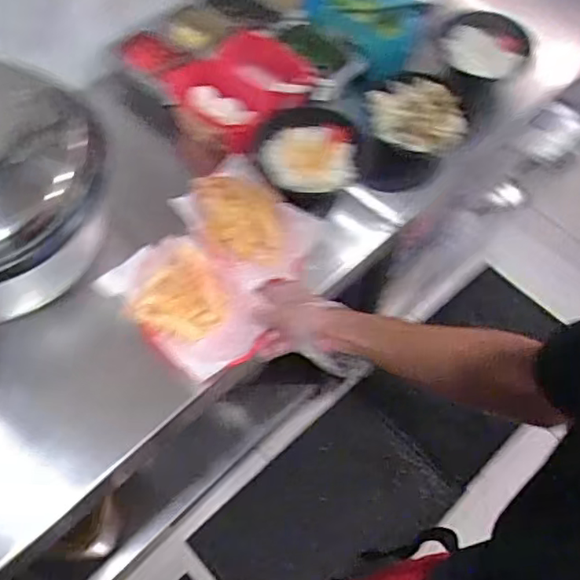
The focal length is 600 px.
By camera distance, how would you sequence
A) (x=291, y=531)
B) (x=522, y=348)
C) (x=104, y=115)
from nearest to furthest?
(x=522, y=348), (x=104, y=115), (x=291, y=531)

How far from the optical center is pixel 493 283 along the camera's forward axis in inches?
75.00

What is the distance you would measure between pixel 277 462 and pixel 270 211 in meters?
0.865

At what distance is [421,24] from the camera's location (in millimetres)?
1100

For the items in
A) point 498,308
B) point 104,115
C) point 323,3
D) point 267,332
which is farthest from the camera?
point 498,308

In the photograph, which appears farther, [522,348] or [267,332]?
[267,332]

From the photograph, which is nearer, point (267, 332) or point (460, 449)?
point (267, 332)

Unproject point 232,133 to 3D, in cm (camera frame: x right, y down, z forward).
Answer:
(-9.5, -25.5, 97.7)

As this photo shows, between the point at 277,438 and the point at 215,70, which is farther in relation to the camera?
the point at 277,438

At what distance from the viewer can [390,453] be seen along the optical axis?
1.569m

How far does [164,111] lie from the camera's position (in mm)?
1057

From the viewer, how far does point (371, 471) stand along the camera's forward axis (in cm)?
156.0

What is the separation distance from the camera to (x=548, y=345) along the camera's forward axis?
0.555 metres

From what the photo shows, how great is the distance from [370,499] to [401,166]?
93.0 centimetres

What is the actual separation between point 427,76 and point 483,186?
1.506 feet

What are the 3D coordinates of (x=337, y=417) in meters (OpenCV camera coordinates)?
(0.127, 0.340, 1.591)

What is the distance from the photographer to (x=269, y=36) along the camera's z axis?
108.0cm

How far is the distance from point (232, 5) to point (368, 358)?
0.766 metres

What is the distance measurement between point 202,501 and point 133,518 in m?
0.193

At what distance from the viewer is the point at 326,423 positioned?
158.6 centimetres

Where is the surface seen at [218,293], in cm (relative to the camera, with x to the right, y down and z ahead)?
(-10.3, 0.5, 85.6)

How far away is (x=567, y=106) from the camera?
146.2 cm

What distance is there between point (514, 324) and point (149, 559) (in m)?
1.293
